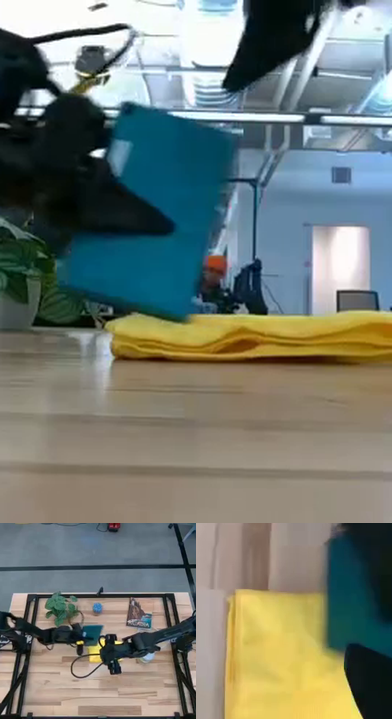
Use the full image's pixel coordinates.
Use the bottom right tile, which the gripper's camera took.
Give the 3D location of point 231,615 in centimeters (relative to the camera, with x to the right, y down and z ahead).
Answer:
(-6.1, -0.5, 28.5)

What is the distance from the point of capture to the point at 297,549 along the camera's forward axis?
0.33 metres

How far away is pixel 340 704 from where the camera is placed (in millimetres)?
286

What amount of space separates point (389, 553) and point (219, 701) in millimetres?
189

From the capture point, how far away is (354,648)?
109 mm

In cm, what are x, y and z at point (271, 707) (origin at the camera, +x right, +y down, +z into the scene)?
(-2.0, 7.6, 26.3)

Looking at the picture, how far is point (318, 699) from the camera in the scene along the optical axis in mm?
279

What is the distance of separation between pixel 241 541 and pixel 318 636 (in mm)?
126

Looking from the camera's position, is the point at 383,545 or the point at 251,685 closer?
the point at 383,545

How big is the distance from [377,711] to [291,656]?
189 millimetres

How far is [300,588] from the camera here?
1.039ft

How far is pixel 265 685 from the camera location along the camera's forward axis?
267mm

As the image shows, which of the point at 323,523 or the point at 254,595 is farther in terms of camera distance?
the point at 323,523

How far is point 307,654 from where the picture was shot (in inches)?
11.24

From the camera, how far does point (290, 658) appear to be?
28.0 centimetres
